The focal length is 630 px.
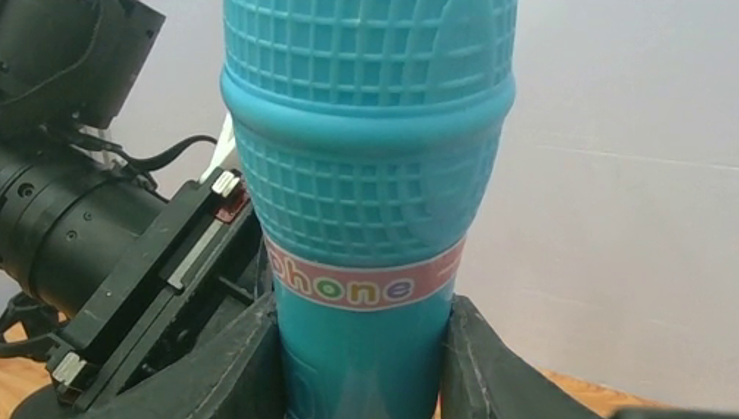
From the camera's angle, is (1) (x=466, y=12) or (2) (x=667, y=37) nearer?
(1) (x=466, y=12)

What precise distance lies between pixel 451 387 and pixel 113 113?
0.678 feet

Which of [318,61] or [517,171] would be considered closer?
[318,61]

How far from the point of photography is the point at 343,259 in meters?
0.100

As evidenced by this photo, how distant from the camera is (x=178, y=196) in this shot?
218mm

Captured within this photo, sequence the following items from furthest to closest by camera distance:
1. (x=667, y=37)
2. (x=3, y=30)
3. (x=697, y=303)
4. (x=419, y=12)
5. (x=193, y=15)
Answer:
(x=193, y=15) > (x=697, y=303) > (x=667, y=37) > (x=3, y=30) > (x=419, y=12)

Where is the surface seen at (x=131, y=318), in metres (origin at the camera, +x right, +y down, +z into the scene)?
(-0.077, 0.035, 0.204)

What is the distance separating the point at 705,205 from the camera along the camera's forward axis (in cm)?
51.1

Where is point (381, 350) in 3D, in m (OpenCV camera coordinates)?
(0.002, 0.025, 0.112)

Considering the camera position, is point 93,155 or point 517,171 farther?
point 517,171

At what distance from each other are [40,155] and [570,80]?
0.434 metres

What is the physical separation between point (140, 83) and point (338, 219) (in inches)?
32.49

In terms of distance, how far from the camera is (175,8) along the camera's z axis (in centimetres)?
76.7

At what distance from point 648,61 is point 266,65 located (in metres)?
0.488

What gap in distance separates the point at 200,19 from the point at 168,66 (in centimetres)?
9.0

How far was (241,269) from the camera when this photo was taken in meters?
0.217

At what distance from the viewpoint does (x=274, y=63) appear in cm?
8.5

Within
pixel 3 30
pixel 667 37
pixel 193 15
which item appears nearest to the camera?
pixel 3 30

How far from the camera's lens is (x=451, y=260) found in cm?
10.8

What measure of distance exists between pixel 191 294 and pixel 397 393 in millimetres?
105

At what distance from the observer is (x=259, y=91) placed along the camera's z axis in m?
0.088

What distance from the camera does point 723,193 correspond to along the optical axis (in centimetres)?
50.1

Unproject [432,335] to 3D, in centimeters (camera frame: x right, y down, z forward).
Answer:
(1.2, 2.4, 11.7)
